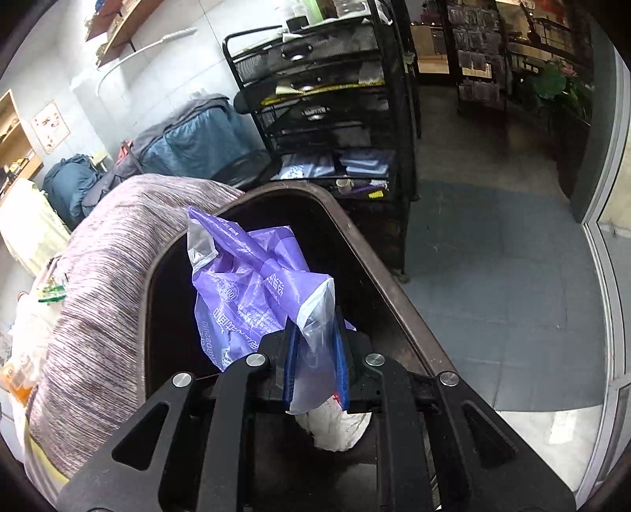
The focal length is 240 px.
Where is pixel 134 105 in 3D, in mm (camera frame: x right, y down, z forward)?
(-1410, -1152, 1197)

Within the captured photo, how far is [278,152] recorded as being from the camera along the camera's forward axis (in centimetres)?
61.9

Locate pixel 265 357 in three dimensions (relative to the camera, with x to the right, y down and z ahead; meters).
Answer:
(-0.017, 0.034, 0.075)

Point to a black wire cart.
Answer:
(323, 99)

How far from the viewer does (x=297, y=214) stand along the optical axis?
0.246 metres

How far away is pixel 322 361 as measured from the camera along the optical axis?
104mm

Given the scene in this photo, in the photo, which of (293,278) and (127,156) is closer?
(293,278)

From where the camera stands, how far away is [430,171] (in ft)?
4.055

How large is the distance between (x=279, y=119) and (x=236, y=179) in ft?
0.979

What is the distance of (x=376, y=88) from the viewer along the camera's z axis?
15.08 inches

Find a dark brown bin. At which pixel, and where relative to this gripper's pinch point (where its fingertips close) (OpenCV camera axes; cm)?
(379, 284), offset (3.7, -1.9, 1.4)

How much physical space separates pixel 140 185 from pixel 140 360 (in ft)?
0.895

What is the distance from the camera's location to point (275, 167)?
654mm

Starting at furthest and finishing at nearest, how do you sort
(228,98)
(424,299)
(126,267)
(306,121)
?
1. (228,98)
2. (424,299)
3. (306,121)
4. (126,267)

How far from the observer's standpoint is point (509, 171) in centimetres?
106.5

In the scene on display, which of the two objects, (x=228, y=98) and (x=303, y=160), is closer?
(x=303, y=160)

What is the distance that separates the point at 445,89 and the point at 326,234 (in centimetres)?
346.2

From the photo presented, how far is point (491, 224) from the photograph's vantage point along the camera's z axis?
2.893 ft

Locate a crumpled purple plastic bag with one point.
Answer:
[252,292]

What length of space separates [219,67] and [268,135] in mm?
753
